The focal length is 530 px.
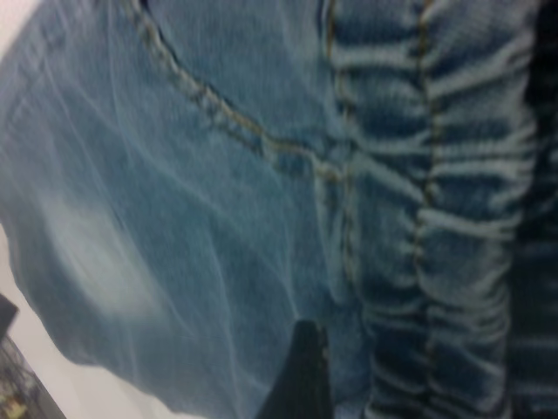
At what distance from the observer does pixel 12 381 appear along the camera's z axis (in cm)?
215.0

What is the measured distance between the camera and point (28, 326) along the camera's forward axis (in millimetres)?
714
